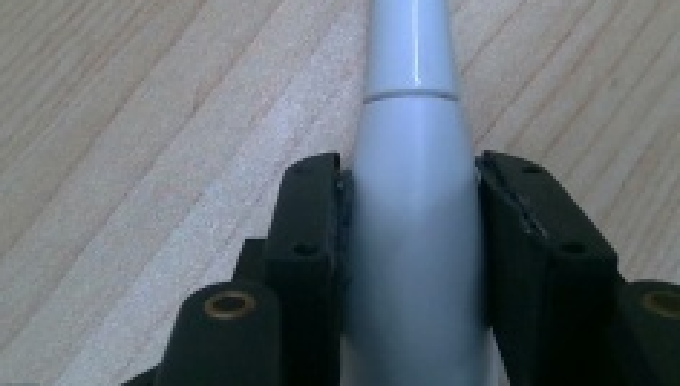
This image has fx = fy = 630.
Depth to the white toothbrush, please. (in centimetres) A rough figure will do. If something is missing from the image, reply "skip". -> 9
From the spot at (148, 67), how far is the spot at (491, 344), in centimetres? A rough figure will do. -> 8
